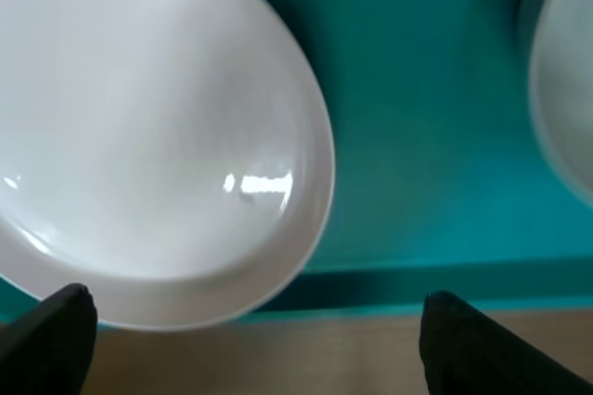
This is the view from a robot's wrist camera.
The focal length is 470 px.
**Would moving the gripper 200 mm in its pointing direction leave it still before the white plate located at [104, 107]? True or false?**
false

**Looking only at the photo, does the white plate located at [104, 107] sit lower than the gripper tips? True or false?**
false

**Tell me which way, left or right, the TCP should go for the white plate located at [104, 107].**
left

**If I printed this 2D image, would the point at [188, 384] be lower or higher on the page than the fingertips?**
lower

